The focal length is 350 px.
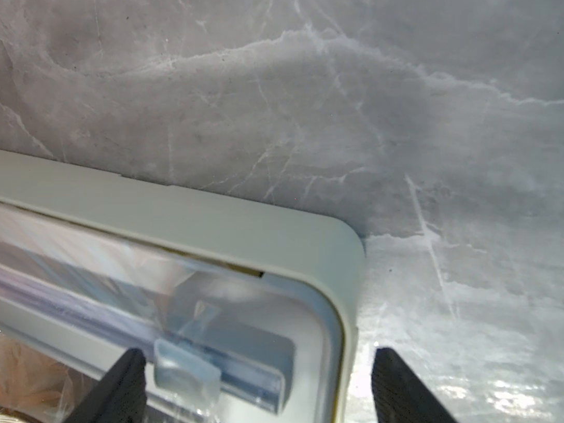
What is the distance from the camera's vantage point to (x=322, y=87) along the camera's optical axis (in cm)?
13.7

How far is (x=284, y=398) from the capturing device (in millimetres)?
94

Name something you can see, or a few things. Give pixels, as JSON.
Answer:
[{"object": "box", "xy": [257, 215]}]

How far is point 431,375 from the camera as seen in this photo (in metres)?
0.149

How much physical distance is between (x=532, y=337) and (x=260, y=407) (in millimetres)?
101

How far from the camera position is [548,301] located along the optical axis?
131mm

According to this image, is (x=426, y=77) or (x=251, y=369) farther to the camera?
(x=426, y=77)

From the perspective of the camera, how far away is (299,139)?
14.4 cm

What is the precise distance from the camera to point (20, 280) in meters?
0.119

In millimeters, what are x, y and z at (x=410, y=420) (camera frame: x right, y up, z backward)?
(26, -40, -81)

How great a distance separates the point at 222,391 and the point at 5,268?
0.088 m

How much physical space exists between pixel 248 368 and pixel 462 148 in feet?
0.326

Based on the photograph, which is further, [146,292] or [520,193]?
[520,193]

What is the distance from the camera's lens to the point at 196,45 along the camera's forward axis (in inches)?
5.84

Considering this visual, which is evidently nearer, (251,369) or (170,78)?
(251,369)

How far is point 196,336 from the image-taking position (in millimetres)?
100

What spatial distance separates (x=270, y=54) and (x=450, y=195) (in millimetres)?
87

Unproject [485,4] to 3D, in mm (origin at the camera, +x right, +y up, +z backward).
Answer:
(68, 65, -115)
